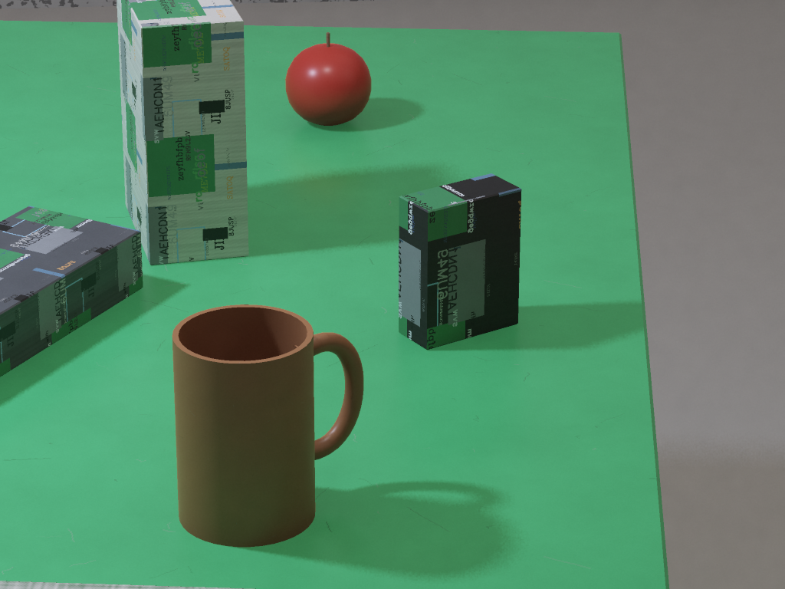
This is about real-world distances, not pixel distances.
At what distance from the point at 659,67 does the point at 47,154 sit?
2329 mm

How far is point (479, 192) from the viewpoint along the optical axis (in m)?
1.46

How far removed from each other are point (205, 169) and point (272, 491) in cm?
36.4

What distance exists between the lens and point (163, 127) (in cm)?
154.6

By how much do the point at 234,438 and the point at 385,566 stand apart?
0.10m

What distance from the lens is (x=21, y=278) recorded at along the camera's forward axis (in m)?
1.47

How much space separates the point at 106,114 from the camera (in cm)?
183.3

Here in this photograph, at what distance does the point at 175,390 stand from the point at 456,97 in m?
0.67

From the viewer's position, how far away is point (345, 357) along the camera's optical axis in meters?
1.29

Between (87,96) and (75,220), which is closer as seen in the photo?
(75,220)

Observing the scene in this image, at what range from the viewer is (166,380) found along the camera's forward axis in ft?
4.69

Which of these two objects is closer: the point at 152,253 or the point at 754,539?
the point at 152,253

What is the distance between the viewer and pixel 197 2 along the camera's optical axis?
1562 millimetres

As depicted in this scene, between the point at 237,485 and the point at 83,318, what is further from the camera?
the point at 83,318

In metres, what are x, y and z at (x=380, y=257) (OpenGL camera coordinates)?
(-0.007, 0.023, -1.594)

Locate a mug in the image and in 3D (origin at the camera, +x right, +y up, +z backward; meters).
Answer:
(253, 422), at (-0.068, -0.062, -1.231)

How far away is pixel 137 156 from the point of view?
158.8cm

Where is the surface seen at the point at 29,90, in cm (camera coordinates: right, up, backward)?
(-27.0, 15.1, -188.0)
